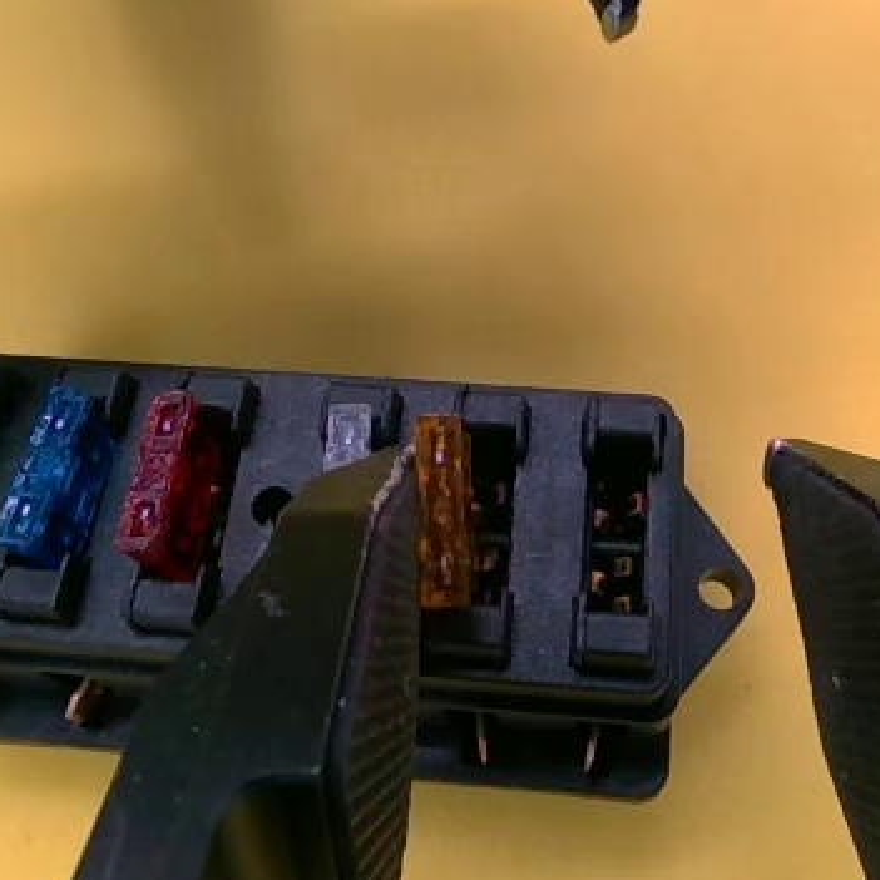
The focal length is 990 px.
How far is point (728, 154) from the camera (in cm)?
15.9
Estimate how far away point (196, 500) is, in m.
0.11
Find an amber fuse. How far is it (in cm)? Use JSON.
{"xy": [445, 510], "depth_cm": 10.5}
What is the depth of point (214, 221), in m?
0.15
